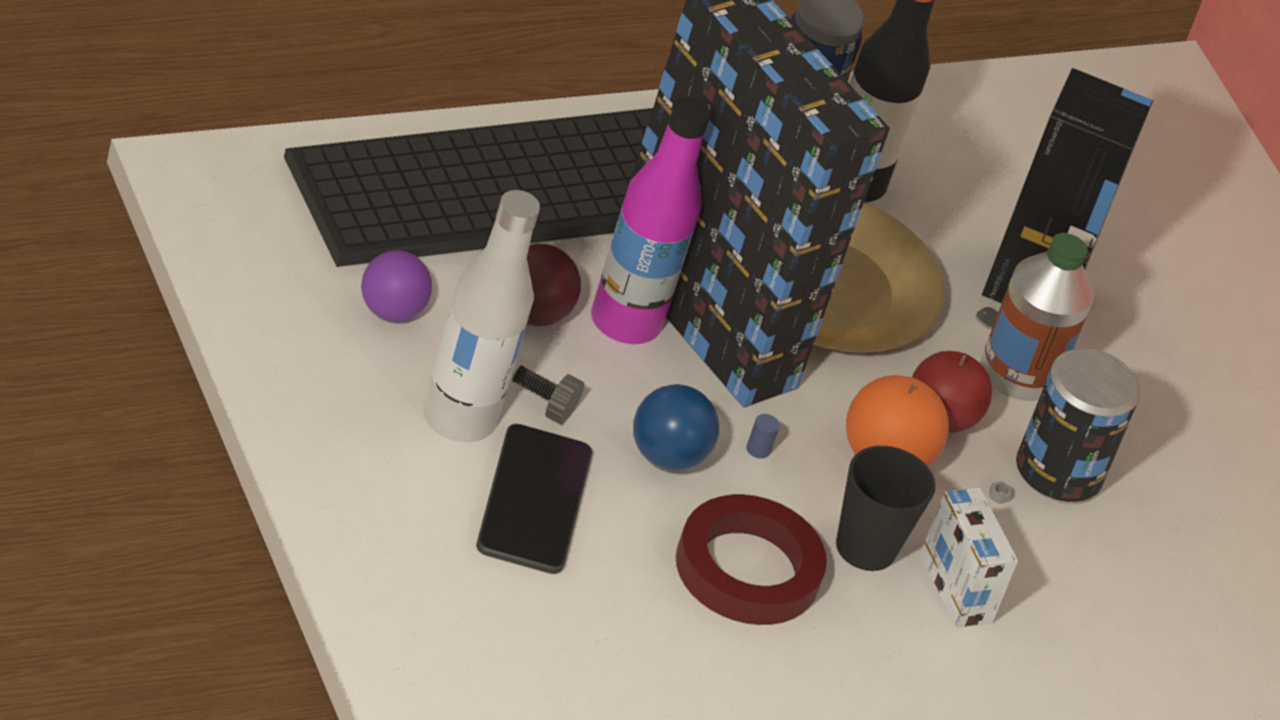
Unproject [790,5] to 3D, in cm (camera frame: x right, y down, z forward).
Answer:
(17.5, -41.1, 560.8)

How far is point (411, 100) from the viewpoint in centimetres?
534.2

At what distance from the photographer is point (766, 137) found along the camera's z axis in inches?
147.80

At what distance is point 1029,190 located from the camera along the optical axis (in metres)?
3.959

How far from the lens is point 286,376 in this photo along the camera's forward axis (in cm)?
379.4

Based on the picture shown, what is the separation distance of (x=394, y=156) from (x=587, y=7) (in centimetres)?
156.5

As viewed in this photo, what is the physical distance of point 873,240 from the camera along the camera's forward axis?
13.285ft

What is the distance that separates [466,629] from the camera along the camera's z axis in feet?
11.967

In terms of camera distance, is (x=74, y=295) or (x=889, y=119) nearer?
(x=889, y=119)

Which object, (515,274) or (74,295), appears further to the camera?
(74,295)

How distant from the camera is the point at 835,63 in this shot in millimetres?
4028

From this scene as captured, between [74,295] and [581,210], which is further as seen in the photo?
[74,295]

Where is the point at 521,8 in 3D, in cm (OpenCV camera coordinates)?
(-13.5, -40.0, 549.5)

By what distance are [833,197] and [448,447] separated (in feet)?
1.178

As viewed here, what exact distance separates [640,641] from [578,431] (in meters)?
0.220

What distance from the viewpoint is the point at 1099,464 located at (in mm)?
3862

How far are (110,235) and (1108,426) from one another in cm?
157.2
